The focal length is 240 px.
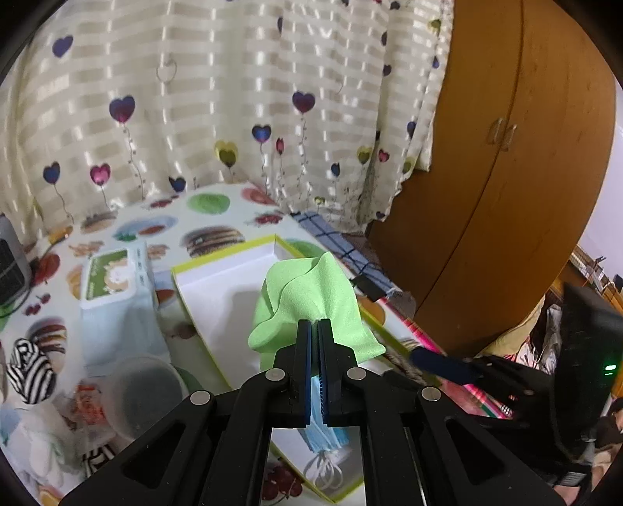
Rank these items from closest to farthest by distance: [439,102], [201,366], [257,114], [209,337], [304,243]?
[201,366] → [209,337] → [304,243] → [257,114] → [439,102]

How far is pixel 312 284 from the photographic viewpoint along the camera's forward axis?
145mm

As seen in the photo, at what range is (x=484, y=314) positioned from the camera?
727mm

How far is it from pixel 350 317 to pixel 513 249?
2.624ft

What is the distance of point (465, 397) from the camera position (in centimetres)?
20.3

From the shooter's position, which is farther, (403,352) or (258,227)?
(258,227)

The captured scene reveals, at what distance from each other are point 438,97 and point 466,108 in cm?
11.3

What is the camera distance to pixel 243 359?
213 mm

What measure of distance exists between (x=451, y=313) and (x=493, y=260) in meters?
0.296

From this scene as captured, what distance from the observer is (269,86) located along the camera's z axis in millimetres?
416

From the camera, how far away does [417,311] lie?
3.286 feet

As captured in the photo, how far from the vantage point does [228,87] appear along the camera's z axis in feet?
1.290

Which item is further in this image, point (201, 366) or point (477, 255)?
point (477, 255)

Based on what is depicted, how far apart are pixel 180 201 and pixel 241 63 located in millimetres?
326

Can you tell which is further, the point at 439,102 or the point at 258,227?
the point at 439,102

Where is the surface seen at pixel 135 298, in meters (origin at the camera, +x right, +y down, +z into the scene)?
(-0.153, 0.030, 0.167)

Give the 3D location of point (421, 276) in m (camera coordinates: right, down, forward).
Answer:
(0.466, 0.049, 0.939)

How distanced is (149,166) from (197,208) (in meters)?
0.182

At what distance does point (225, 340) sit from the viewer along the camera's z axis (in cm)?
22.4

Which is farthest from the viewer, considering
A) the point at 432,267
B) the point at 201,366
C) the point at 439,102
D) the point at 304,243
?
the point at 432,267

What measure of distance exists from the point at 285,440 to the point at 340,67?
770 millimetres

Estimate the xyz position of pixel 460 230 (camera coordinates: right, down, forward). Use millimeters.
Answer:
(543, -125, 746)

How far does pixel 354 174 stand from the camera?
792 mm
